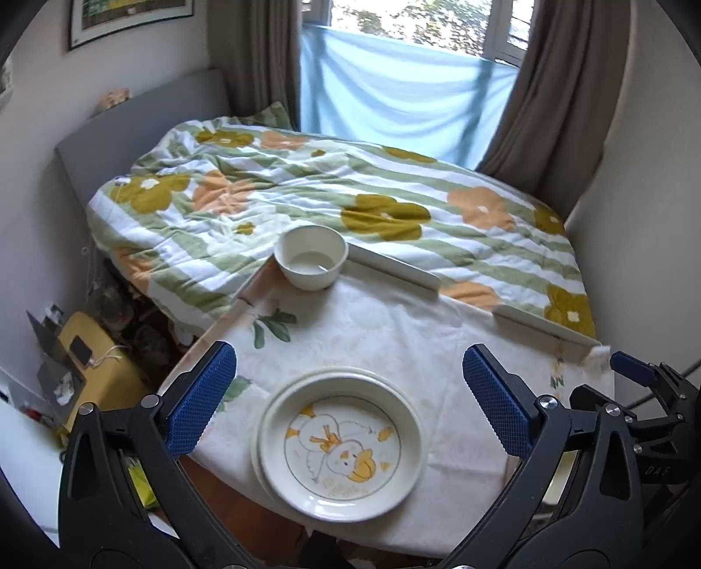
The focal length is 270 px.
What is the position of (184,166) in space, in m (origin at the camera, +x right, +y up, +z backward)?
(-0.664, 0.405, -0.867)

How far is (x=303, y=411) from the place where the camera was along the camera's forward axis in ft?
0.916

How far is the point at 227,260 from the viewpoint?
68.7cm

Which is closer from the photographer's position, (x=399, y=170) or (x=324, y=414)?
(x=324, y=414)

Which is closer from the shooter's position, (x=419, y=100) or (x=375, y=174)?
(x=375, y=174)

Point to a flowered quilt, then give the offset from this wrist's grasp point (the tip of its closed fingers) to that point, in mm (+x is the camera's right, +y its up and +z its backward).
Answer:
[351,193], offset (-2, 303, -803)

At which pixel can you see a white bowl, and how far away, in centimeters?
[312, 256], 47.1 centimeters

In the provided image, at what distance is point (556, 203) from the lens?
1095 millimetres

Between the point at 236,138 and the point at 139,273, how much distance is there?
0.790 meters

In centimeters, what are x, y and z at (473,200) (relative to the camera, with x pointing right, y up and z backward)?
(48.6, 27.3, -98.0)

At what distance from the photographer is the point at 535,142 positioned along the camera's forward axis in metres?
0.977

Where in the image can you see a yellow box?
(97, 363)

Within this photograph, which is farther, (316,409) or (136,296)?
(136,296)

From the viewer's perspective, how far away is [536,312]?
2.122 ft

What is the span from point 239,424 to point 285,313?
0.180 m

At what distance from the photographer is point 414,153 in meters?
1.164

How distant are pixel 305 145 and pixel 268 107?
55.4 centimetres

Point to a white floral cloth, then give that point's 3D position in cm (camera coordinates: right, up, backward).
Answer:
[394, 333], at (6.4, -9.6, -39.0)

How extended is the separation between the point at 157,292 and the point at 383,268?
2.140ft

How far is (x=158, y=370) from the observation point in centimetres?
90.2

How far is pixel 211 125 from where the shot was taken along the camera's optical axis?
1105mm
